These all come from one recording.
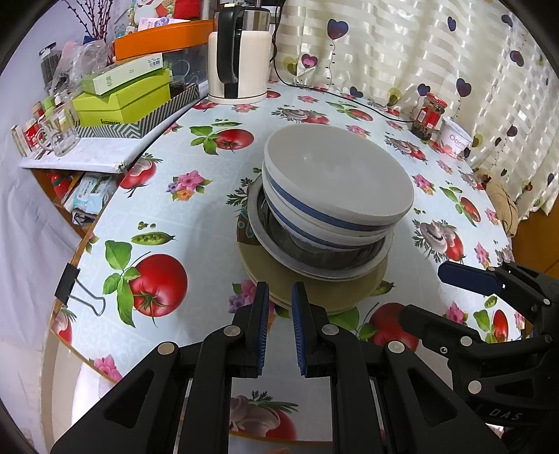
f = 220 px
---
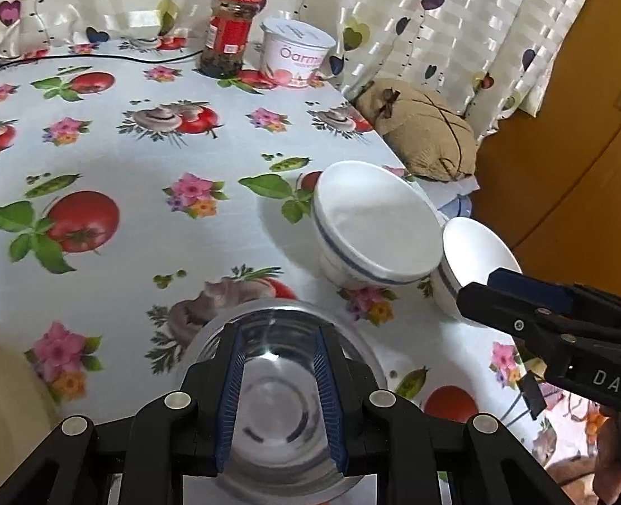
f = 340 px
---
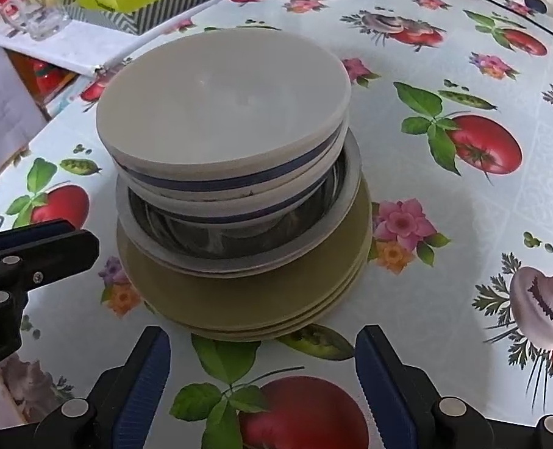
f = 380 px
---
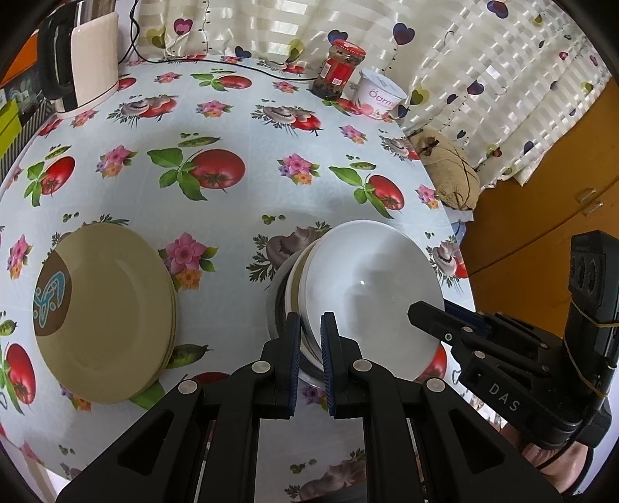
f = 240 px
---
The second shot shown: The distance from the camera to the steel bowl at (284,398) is 0.218 meters.
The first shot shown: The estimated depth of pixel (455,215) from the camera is 0.291 meters.
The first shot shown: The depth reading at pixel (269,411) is 0.133 meters.
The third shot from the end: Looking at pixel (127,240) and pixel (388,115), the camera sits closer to pixel (127,240).
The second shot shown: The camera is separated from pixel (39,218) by 0.220 meters.
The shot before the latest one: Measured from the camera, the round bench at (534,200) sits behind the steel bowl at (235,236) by 0.069 meters.
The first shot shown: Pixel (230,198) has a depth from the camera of 0.250 meters.
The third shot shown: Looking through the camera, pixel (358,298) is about 0.205 meters away.
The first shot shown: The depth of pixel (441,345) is 0.075 meters.
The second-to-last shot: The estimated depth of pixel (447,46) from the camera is 0.349 meters.
